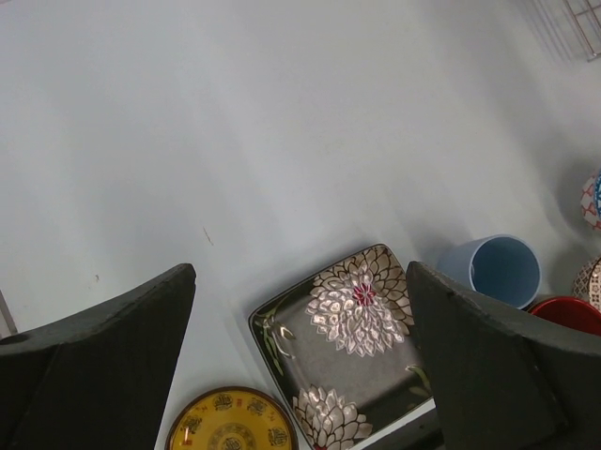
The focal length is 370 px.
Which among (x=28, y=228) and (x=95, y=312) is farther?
(x=28, y=228)

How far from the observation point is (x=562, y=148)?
19.65 inches

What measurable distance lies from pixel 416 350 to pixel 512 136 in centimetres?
31.5

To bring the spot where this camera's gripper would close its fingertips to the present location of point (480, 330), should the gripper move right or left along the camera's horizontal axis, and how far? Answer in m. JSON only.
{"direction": "right", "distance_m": 0.044}

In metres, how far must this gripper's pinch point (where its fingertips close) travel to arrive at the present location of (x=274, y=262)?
0.308

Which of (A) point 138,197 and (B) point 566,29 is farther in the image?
(B) point 566,29

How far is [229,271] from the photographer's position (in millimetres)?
449

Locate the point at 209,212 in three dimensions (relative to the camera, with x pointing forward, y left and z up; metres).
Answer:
(0.454, 0.116, 0.019)

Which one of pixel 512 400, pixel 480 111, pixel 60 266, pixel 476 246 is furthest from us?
pixel 480 111

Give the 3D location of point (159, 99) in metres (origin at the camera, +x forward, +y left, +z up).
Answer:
(0.464, 0.184, 0.163)

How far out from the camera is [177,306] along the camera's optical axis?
0.428 feet

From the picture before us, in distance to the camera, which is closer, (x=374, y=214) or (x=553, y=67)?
(x=374, y=214)

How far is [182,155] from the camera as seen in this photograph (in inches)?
18.06

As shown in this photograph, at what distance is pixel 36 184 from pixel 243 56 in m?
0.303

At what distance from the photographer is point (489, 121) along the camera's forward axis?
1.626 feet

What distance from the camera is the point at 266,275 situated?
17.77 inches

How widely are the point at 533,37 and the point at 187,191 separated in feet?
1.721

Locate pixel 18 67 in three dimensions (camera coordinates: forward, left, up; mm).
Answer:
(456, 357, 202)

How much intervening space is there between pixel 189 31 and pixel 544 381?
1.761 ft

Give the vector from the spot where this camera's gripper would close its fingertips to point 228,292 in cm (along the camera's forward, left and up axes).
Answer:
(29.7, 8.9, -6.0)

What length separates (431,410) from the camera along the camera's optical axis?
454 millimetres

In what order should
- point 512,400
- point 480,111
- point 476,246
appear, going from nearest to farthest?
point 512,400 < point 476,246 < point 480,111

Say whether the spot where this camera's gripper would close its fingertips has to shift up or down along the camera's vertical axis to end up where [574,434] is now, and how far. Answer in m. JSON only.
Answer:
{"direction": "down", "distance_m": 0.017}

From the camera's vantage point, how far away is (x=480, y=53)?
1.658 feet

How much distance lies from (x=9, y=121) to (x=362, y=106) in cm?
44.3

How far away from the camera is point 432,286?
0.120m

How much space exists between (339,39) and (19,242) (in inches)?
18.76
